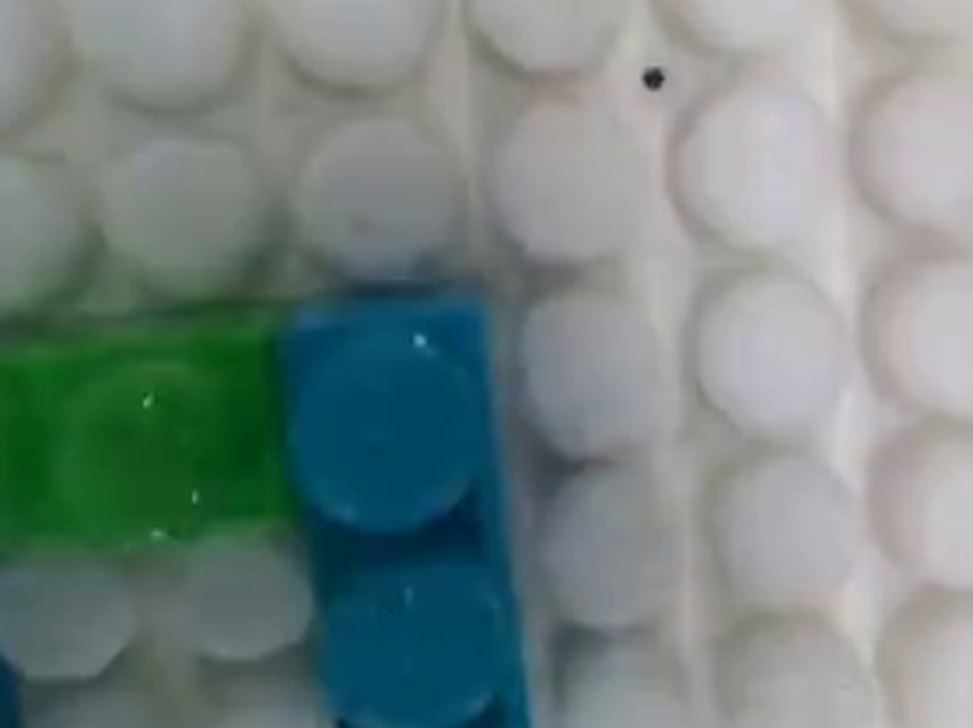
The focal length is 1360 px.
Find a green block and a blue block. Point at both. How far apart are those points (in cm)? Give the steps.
Green block: pixel (124, 432), depth ≈ 18.7 cm
Blue block: pixel (386, 379), depth ≈ 18.8 cm
Offset in the image plane ≈ 3.7 cm
Depth offset = 18.8 - 18.7 = 0.1 cm
Total distance = sqrt(offset in the image plane^2 + depth offset^2) = sqrt(3.7^2 + 0.1^2) = 3.7 cm
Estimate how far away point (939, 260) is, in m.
0.229
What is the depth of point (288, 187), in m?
0.226
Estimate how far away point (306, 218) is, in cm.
21.9
